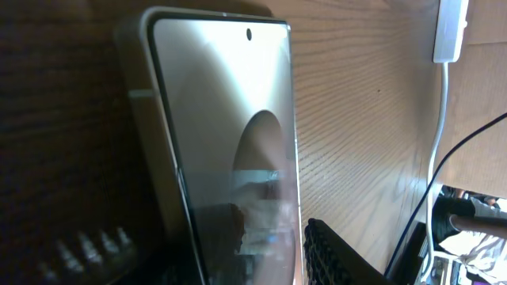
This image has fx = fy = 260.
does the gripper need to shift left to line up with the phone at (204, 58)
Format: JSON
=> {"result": true}
